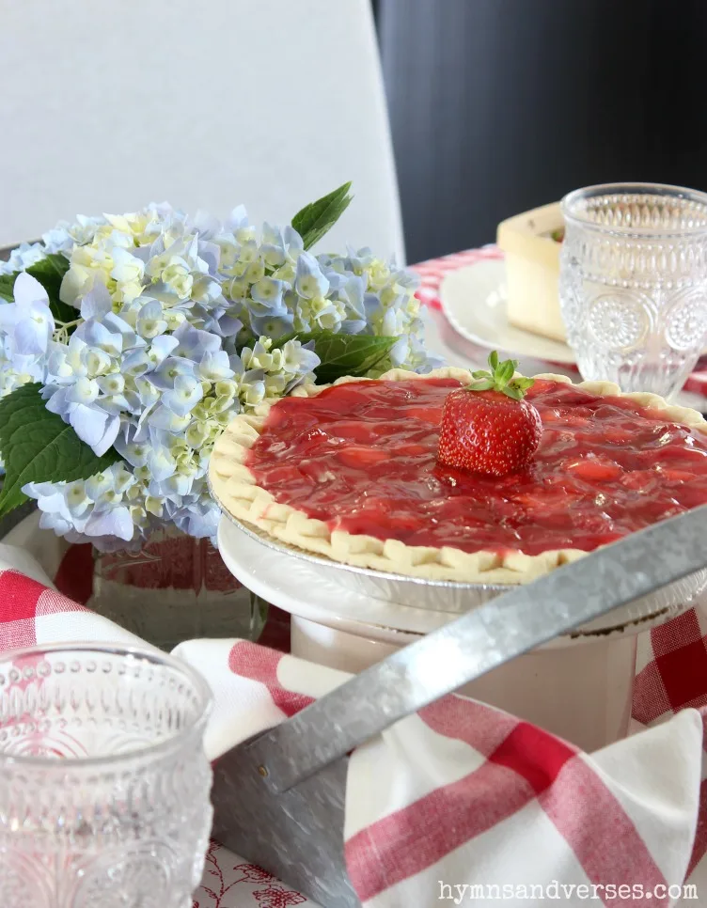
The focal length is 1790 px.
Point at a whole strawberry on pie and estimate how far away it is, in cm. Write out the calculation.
Position in the image: (490, 422)
Edge pixels: (470, 469), (515, 361)
Size in the image = √((515 - 470)² + (469 - 361)²) = 117 px
Actual size ≈ 4.9 cm
Distance = focal length · actual size / size in the image = 1790 · 4.9 / 117 = 75.0 cm
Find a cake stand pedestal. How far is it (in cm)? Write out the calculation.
Position in the image: (384, 627)
Edge pixels: (226, 563), (628, 702)
Size in the image = √((628 - 226)² + (702 - 563)²) = 425 px
Actual size ≈ 17.1 cm
Distance = focal length · actual size / size in the image = 1790 · 17.1 / 425 = 72.0 cm
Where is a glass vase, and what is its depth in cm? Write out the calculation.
Position in the image: (175, 592)
Edge pixels: (94, 575), (265, 611)
Size in the image = √((265 - 94)² + (611 - 575)²) = 175 px
Actual size ≈ 8.4 cm
Distance = focal length · actual size / size in the image = 1790 · 8.4 / 175 = 85.9 cm
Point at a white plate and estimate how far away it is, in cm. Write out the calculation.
Position in the image: (491, 314)
Edge pixels: (447, 275), (573, 364)
Size in the image = √((573 - 447)² + (364 - 275)²) = 154 px
Actual size ≈ 10.5 cm
Distance = focal length · actual size / size in the image = 1790 · 10.5 / 154 = 122.0 cm
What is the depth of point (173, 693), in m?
0.62
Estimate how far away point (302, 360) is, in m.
0.84
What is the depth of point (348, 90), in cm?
163.9
